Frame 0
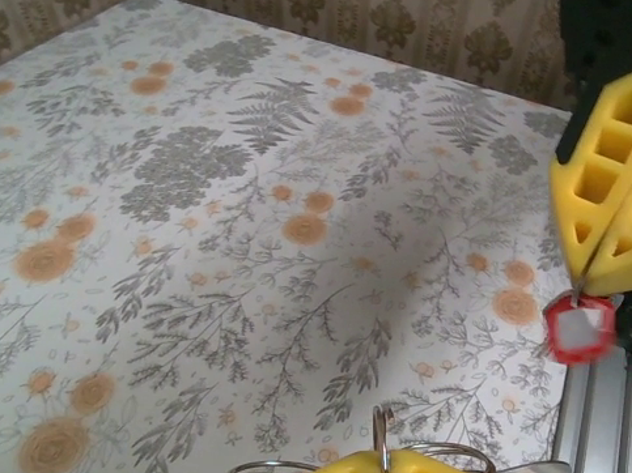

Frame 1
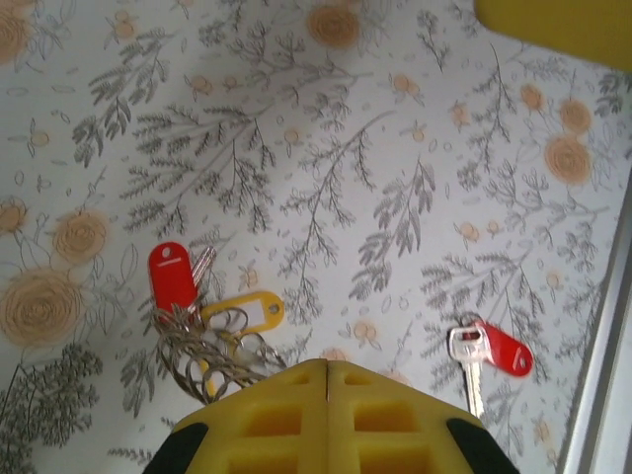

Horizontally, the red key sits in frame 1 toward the left.
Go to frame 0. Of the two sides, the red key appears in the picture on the right.
